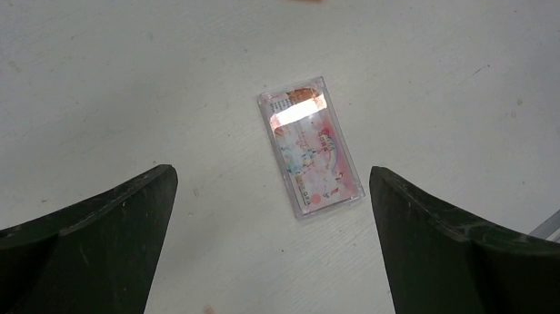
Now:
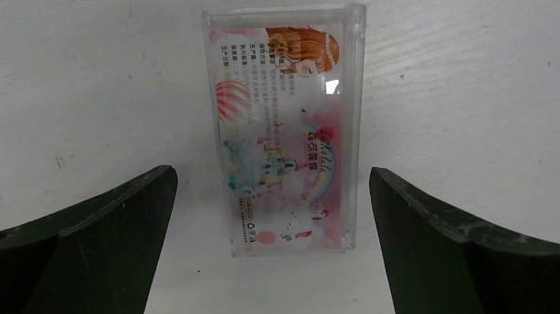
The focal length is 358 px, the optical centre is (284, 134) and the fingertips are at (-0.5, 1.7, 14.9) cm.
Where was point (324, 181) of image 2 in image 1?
[333, 156]
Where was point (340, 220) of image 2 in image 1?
[350, 176]
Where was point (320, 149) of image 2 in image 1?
[326, 139]
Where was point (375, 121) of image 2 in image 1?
[347, 126]
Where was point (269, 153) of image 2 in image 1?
[303, 148]
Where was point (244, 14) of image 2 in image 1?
[274, 90]
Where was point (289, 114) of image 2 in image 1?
[306, 126]
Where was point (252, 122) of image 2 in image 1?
[291, 134]
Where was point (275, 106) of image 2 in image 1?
[299, 124]
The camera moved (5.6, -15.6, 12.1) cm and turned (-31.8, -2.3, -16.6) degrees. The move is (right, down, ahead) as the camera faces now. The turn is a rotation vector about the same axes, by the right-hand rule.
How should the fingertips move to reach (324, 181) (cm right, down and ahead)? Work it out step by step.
Match in image 1: (333, 156)
Lens distortion: small
With the camera's turn undone = (333, 156) rotated by (31.8, 2.3, 16.6) degrees = (377, -37)
Parallax in y = -37 - 181 = -218 px
Pixels from centre = -37 - 134 = -171 px
Depth = (focal length * move down - pixels from centre * move ahead) / parallax = (358 * (-15.6) - (-171) * 12.1) / (-218) = (-5584.8 - (-2069.1)) / (-218) = -3515.7 / (-218) = 16.1 cm
Right of the camera = (x - centre x) * depth / focal length = (324 - 284) * 16.1 / 358 = 1.8 cm
Down from the camera = (y - centre y) * depth / focal length = (181 - 134) * 16.1 / 358 = 2.1 cm
From the fingertips = (right, down, depth) - fingertips = (1.8, 2.1, 16.1) - (-0.5, 1.7, 14.9) = (2.3, 0.4, 1.2) cm
Between the fingers? maybe
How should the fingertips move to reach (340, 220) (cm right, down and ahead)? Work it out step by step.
Match in image 1: (350, 176)
Lens distortion: small
With the camera's turn undone = (350, 176) rotated by (31.8, 2.3, 16.6) degrees = (386, -9)
Parallax in y = -9 - 220 = -229 px
Pixels from centre = -9 - 134 = -143 px
Depth = (focal length * move down - pixels from centre * move ahead) / parallax = (358 * (-15.6) - (-143) * 12.1) / (-229) = (-5584.8 - (-1730.3)) / (-229) = -3854.5 / (-229) = 16.8 cm
Right of the camera = (x - centre x) * depth / focal length = (340 - 284) * 16.8 / 358 = 2.6 cm
Down from the camera = (y - centre y) * depth / focal length = (220 - 134) * 16.8 / 358 = 4.0 cm
From the fingertips = (right, down, depth) - fingertips = (2.6, 4.0, 16.8) - (-0.5, 1.7, 14.9) = (3.1, 2.3, 1.9) cm
Between the fingers? no
